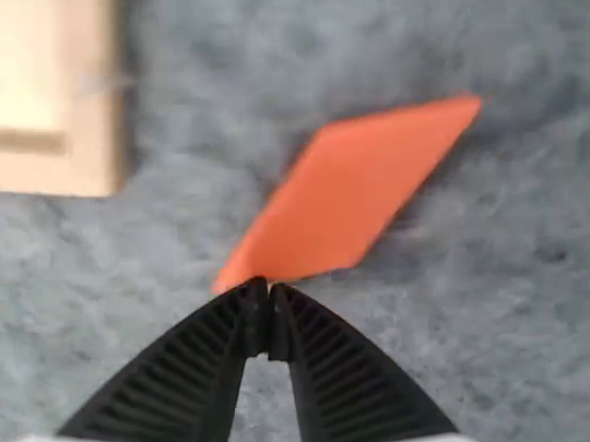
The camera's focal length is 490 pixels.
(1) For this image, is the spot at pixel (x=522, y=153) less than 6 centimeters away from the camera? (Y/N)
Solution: N
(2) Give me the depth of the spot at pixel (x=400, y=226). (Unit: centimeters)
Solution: Approx. 12.3 centimeters
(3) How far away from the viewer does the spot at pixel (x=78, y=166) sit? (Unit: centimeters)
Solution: Approx. 11.1 centimeters
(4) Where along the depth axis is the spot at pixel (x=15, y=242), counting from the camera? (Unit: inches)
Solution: Approx. 5.1 inches
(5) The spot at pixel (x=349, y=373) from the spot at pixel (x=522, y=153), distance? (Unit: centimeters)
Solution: Approx. 6.6 centimeters
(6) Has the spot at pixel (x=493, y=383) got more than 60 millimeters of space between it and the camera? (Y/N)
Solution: Y
